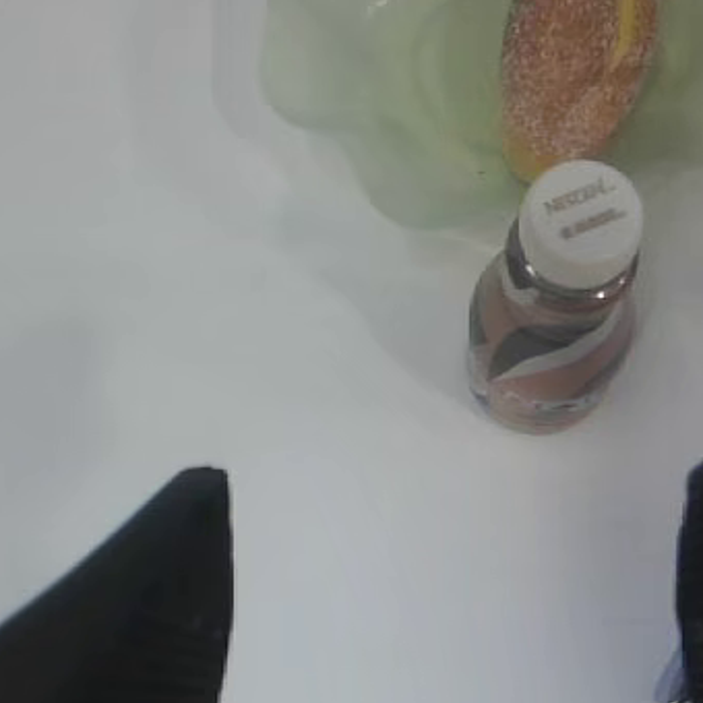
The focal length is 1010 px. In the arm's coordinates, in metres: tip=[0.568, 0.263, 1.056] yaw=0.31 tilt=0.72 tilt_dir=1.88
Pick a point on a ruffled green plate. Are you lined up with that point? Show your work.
Ruffled green plate: pixel (335, 56)
Spot straight below the gripper: (438, 612)
Gap right in the picture: about -0.047 m
Gap up in the picture: about 0.224 m
Picture right, in the arm's axes = (cos(yaw), sin(yaw)) = (cos(0.31), sin(0.31)) = (0.952, 0.305)
Picture up, in the arm's axes = (-sin(yaw), cos(yaw)) = (-0.305, 0.952)
Move = gap right * picture right + gap up * picture up = -0.047 * (0.952, 0.305) + 0.224 * (-0.305, 0.952) = (-0.113, 0.199) m
New position = tip + move = (0.568, 0.263) + (-0.113, 0.199) = (0.455, 0.462) m
Length of the move = sqrt((-0.113)^2 + 0.199^2) = 0.229 m
Lined up (within 0.02 m)? 0.229 >= 0.02, so no
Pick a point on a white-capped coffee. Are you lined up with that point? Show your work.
White-capped coffee: pixel (559, 315)
Spot straight below the gripper: (438, 612)
Gap right in the picture: about 0.033 m
Gap up in the picture: about 0.076 m
Picture right, in the arm's axes = (cos(yaw), sin(yaw)) = (cos(0.31), sin(0.31)) = (0.952, 0.305)
Picture up, in the arm's axes = (-sin(yaw), cos(yaw)) = (-0.305, 0.952)
Move = gap right * picture right + gap up * picture up = 0.033 * (0.952, 0.305) + 0.076 * (-0.305, 0.952) = (0.008, 0.082) m
New position = tip + move = (0.568, 0.263) + (0.008, 0.082) = (0.576, 0.345) m
Length of the move = sqrt(0.008^2 + 0.082^2) = 0.082 m
Lined up (within 0.02 m)? 0.082 >= 0.02, so no
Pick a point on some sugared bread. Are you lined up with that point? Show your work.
Sugared bread: pixel (571, 44)
Spot straight below the gripper: (438, 612)
Gap right in the picture: about 0.049 m
Gap up in the picture: about 0.208 m
Picture right, in the arm's axes = (cos(yaw), sin(yaw)) = (cos(0.31), sin(0.31)) = (0.952, 0.305)
Picture up, in the arm's axes = (-sin(yaw), cos(yaw)) = (-0.305, 0.952)
Move = gap right * picture right + gap up * picture up = 0.049 * (0.952, 0.305) + 0.208 * (-0.305, 0.952) = (-0.017, 0.213) m
New position = tip + move = (0.568, 0.263) + (-0.017, 0.213) = (0.551, 0.476) m
Length of the move = sqrt((-0.017)^2 + 0.213^2) = 0.214 m
Lined up (within 0.02 m)? 0.214 >= 0.02, so no
